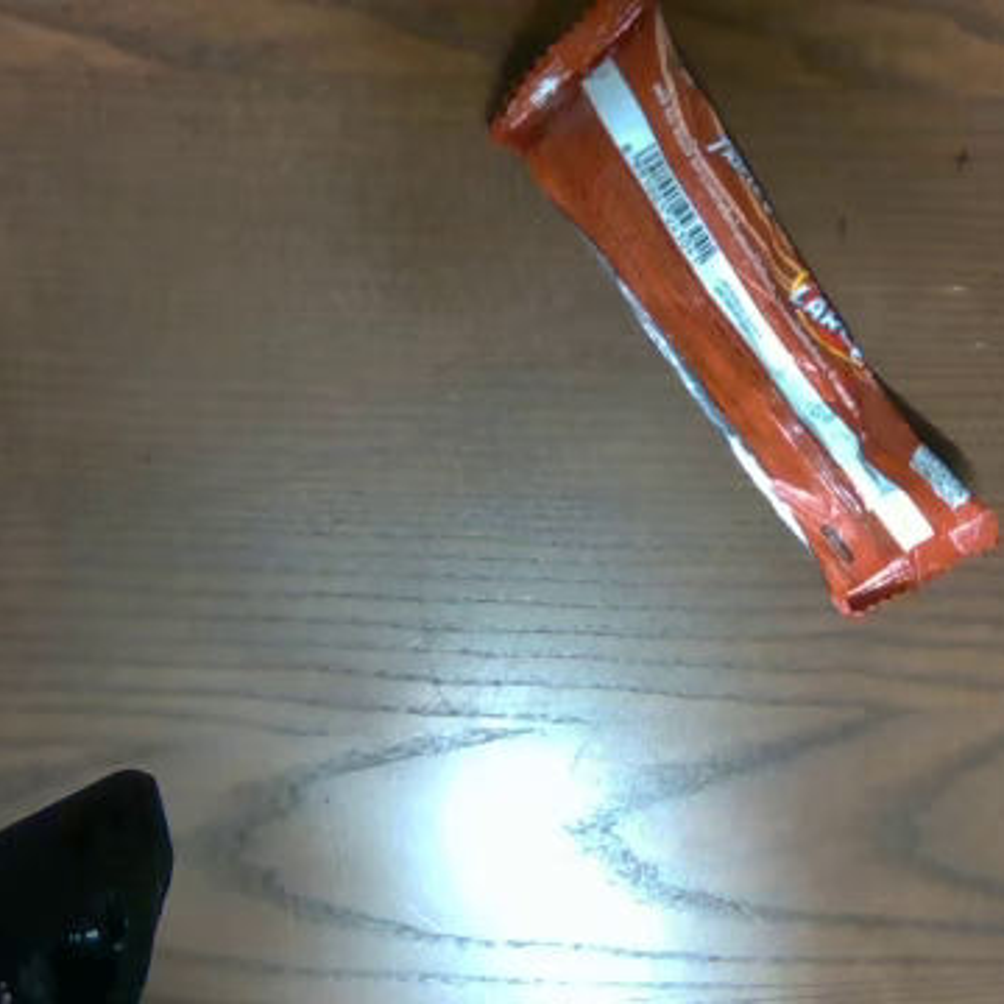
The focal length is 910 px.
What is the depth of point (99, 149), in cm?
22.4
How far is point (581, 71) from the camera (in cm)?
22.5
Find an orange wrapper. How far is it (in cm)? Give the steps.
Location: (612, 124)
Edge pixels: (666, 358), (804, 268)
Size in pixels = sqrt((804 - 666)^2 + (358 - 268)^2) = 165 px
True size ≈ 4.5 cm
Depth = focal length * true size / size in pixels = 910 * 4.5 / 165 = 24.8 cm
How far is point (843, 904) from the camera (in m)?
0.29
